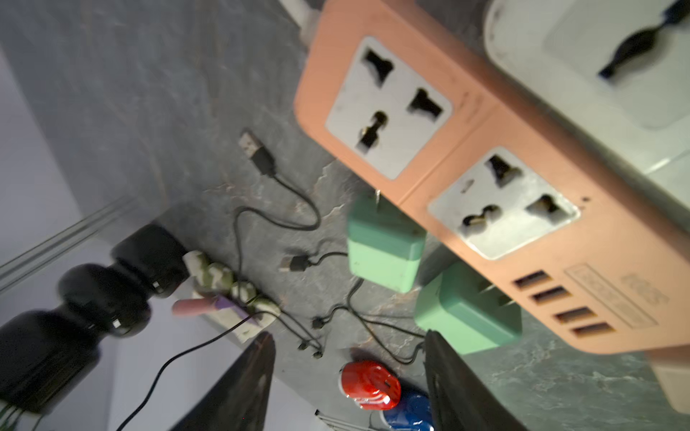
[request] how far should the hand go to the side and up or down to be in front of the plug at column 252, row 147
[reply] It needs 6.3 cm left and 5.1 cm up.
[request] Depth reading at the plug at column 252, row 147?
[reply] The camera is 15.8 cm from the plug at column 252, row 147.
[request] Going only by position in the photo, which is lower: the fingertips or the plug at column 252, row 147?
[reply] In the photo, the fingertips appear lower than the plug at column 252, row 147.
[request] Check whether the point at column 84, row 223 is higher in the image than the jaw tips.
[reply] Yes.
